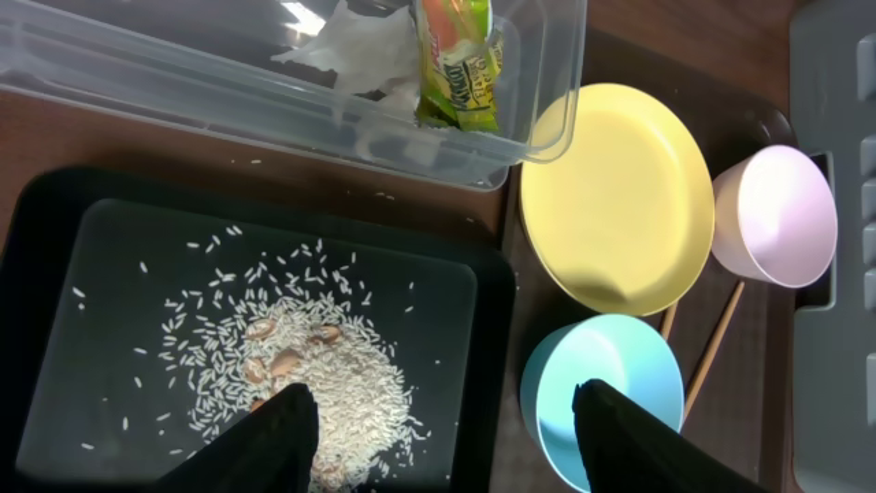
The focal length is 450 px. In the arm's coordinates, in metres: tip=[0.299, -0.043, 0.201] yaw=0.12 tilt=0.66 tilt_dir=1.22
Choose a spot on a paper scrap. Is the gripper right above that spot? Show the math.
Paper scrap: pixel (349, 56)
Spot straight below the gripper: (333, 333)
Offset right in the picture ~ 0.001 m
Offset up in the picture ~ 0.177 m
Picture right, in the arm's axes = (cos(yaw), sin(yaw)) = (cos(0.12), sin(0.12)) = (0.993, 0.120)
Picture up, in the arm's axes = (-sin(yaw), cos(yaw)) = (-0.120, 0.993)
Move = offset right * picture right + offset up * picture up = 0.001 * (0.993, 0.120) + 0.177 * (-0.120, 0.993) = (-0.020, 0.176) m
New position = tip + move = (0.299, -0.043) + (-0.020, 0.176) = (0.279, 0.133) m
Distance to move = sqrt((-0.020)**2 + 0.176**2) = 0.177 m
Lined up (within 0.02 m)? 0.177 >= 0.02, so no
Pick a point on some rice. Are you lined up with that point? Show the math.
Rice: pixel (303, 370)
Spot straight below the gripper: (333, 333)
Offset right in the picture ~ -0.018 m
Offset up in the picture ~ -0.022 m
Picture right, in the arm's axes = (cos(yaw), sin(yaw)) = (cos(0.12), sin(0.12)) = (0.993, 0.120)
Picture up, in the arm's axes = (-sin(yaw), cos(yaw)) = (-0.120, 0.993)
Move = offset right * picture right + offset up * picture up = -0.018 * (0.993, 0.120) + (-0.022) * (-0.120, 0.993) = (-0.015, -0.024) m
New position = tip + move = (0.299, -0.043) + (-0.015, -0.024) = (0.284, -0.067) m
Distance to move = sqrt((-0.015)**2 + (-0.024)**2) = 0.028 m
Lined up (within 0.02 m)? 0.028 >= 0.02, so no
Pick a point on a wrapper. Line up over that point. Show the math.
Wrapper: pixel (459, 56)
Spot straight below the gripper: (333, 333)
Offset right in the picture ~ 0.053 m
Offset up in the picture ~ 0.156 m
Picture right, in the arm's axes = (cos(yaw), sin(yaw)) = (cos(0.12), sin(0.12)) = (0.993, 0.120)
Picture up, in the arm's axes = (-sin(yaw), cos(yaw)) = (-0.120, 0.993)
Move = offset right * picture right + offset up * picture up = 0.053 * (0.993, 0.120) + 0.156 * (-0.120, 0.993) = (0.034, 0.161) m
New position = tip + move = (0.299, -0.043) + (0.034, 0.161) = (0.333, 0.118) m
Distance to move = sqrt(0.034**2 + 0.161**2) = 0.165 m
Lined up before the move (within 0.02 m)? 0.165 >= 0.02, so no
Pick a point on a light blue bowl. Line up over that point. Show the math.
Light blue bowl: pixel (633, 354)
Spot straight below the gripper: (333, 333)
Offset right in the picture ~ 0.216 m
Offset up in the picture ~ -0.016 m
Picture right, in the arm's axes = (cos(yaw), sin(yaw)) = (cos(0.12), sin(0.12)) = (0.993, 0.120)
Picture up, in the arm's axes = (-sin(yaw), cos(yaw)) = (-0.120, 0.993)
Move = offset right * picture right + offset up * picture up = 0.216 * (0.993, 0.120) + (-0.016) * (-0.120, 0.993) = (0.216, 0.010) m
New position = tip + move = (0.299, -0.043) + (0.216, 0.010) = (0.515, -0.033) m
Distance to move = sqrt(0.216**2 + 0.010**2) = 0.216 m
Lined up before the move (within 0.02 m)? 0.216 >= 0.02, so no
